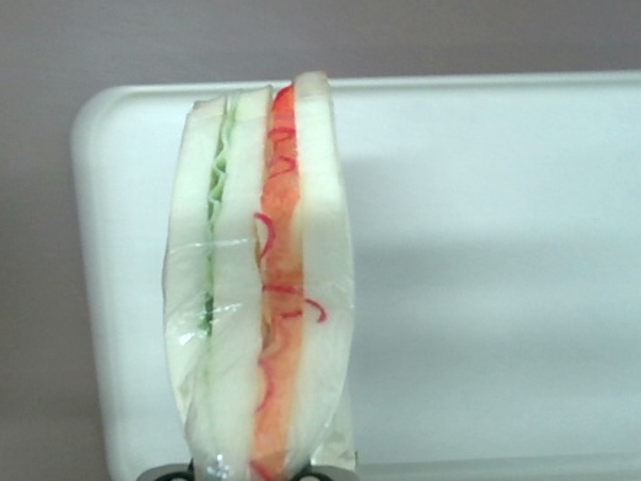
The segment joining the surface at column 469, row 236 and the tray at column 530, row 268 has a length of 0.04 m.
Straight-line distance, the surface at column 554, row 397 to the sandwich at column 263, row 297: 0.30 m.
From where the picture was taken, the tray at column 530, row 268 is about 0.36 m away.
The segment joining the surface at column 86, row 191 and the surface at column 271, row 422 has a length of 0.26 m.
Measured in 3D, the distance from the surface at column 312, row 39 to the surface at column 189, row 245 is 0.23 m.
